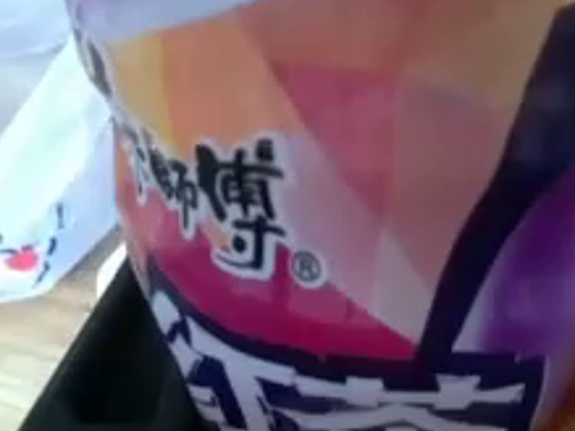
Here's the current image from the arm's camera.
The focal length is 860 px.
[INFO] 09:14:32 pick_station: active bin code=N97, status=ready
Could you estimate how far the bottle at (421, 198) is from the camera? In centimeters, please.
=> 6.4 cm
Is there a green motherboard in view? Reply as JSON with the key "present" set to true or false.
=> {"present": false}
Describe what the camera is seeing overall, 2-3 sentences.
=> A colorful printed item fills most of the view, with orange, pink and purple geometric shapes and Chinese lettering with a registered trademark sign. Part of a dark object shows at the lower left, next to a white item with a small red mark. The picture is close up and a bit blurry.
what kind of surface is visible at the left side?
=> light, wood-look surface
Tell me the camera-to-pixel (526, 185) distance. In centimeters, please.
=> 6.2 cm
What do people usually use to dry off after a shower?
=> a towel
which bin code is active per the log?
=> N97
